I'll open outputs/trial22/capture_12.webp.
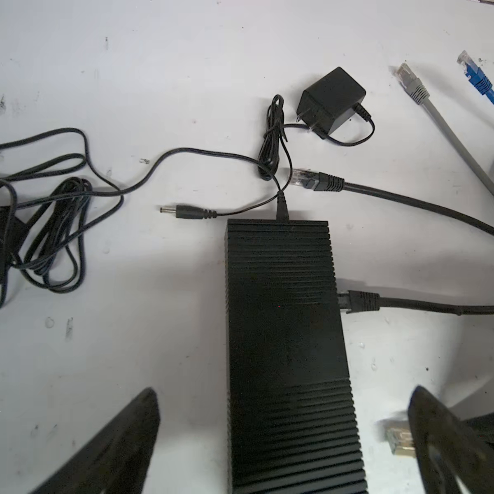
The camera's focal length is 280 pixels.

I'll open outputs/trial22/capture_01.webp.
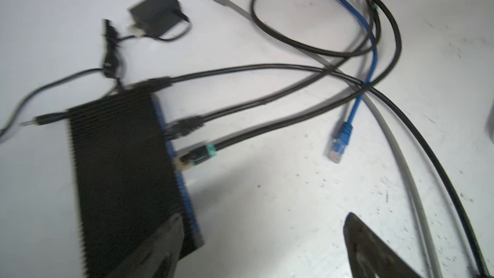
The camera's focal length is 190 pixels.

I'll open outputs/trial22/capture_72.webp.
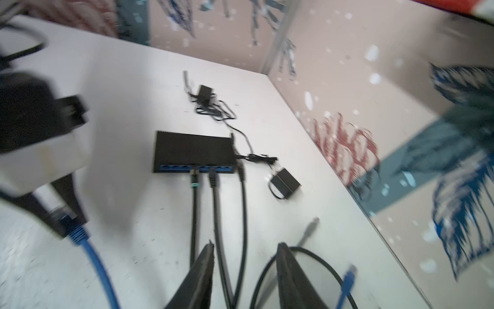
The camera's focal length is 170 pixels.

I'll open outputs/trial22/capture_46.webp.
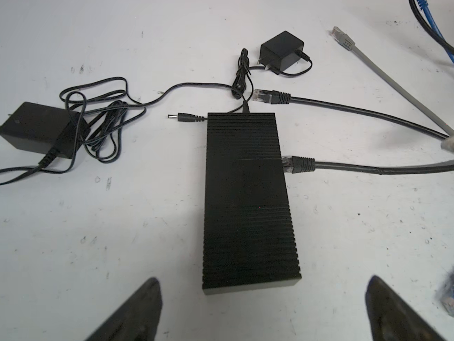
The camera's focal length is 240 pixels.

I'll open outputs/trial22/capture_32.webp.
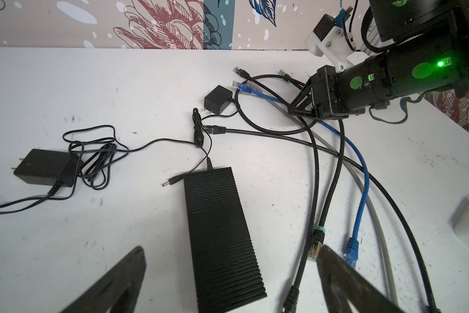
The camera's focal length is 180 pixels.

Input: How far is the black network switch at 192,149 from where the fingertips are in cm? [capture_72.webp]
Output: 23.7 cm.
